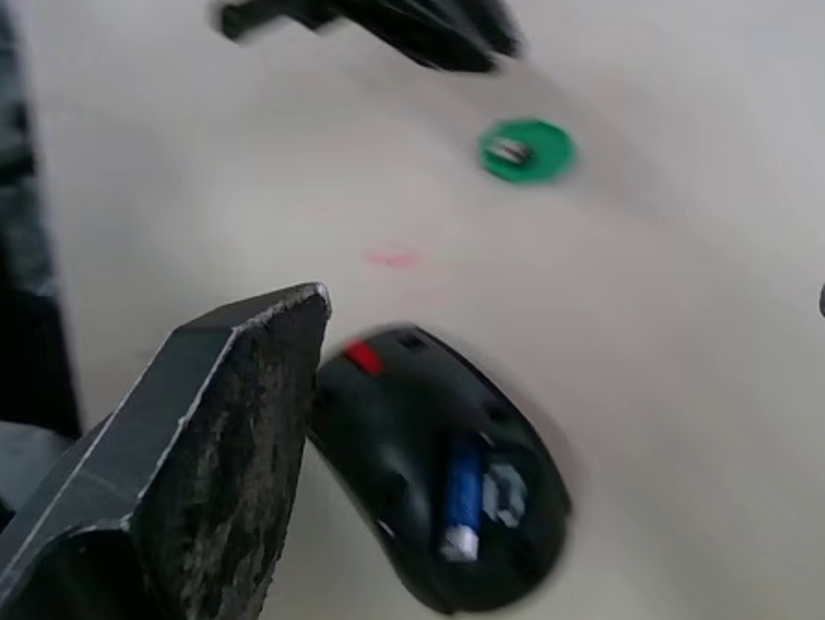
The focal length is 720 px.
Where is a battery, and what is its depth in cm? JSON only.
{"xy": [463, 502], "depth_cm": 21.2}
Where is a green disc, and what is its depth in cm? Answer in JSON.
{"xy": [524, 150], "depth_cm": 35.1}
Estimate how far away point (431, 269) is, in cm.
30.9
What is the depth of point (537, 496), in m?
0.22
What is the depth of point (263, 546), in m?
0.07
